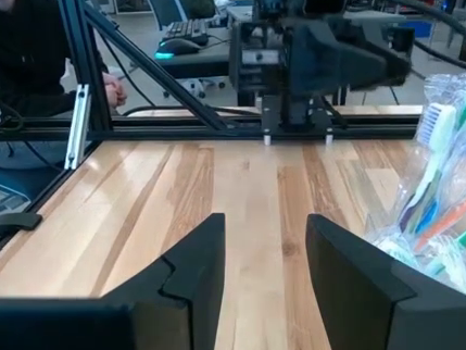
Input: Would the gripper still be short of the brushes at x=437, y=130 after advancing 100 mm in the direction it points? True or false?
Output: True
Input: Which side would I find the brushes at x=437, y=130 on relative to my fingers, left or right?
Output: Right
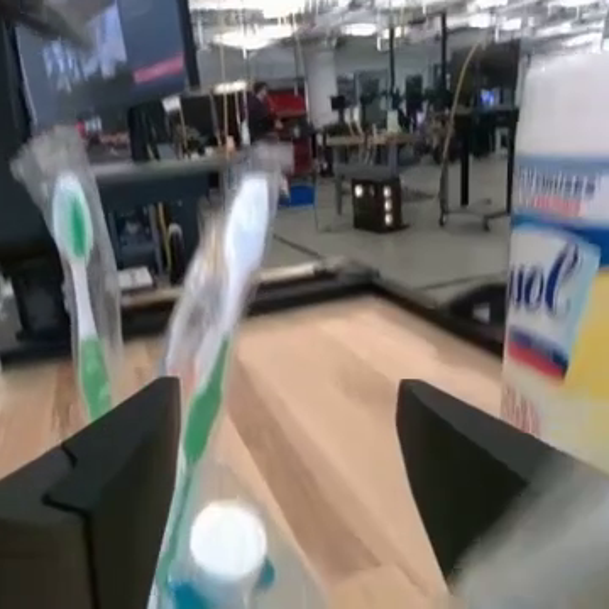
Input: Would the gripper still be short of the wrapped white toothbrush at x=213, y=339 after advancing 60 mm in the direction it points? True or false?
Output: True
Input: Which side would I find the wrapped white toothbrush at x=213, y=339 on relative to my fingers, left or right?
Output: Left
